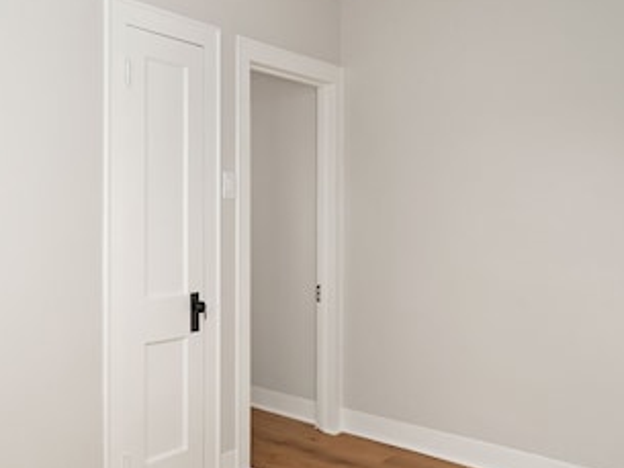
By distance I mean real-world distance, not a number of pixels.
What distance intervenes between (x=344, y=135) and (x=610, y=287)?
1690mm

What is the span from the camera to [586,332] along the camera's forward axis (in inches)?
134

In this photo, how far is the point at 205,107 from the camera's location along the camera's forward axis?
3.01 meters

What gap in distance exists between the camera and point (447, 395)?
149 inches

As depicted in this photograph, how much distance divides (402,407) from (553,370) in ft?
2.94

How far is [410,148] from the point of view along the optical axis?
389 cm

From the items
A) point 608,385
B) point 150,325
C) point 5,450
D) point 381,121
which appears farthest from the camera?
point 381,121

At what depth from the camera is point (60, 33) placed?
7.66 feet

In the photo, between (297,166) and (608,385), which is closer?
(608,385)

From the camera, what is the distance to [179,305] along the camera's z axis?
2.89m

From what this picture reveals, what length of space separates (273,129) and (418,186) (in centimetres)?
112

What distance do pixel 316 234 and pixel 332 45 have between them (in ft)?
3.99

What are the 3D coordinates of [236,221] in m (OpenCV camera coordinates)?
(-0.41, -0.07, 3.23)

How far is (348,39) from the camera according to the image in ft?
13.4

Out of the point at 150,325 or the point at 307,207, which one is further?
the point at 307,207

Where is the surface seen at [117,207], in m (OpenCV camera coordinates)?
(-0.85, -0.12, 2.57)

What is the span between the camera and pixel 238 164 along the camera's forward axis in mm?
3219

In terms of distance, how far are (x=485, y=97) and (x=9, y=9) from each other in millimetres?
2556

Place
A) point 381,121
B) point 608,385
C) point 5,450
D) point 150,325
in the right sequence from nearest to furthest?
1. point 5,450
2. point 150,325
3. point 608,385
4. point 381,121

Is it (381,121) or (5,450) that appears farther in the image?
(381,121)

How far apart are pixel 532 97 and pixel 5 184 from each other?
2.71 m

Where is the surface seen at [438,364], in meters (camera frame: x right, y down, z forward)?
(0.70, 0.76, 3.81)

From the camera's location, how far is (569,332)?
11.3 feet
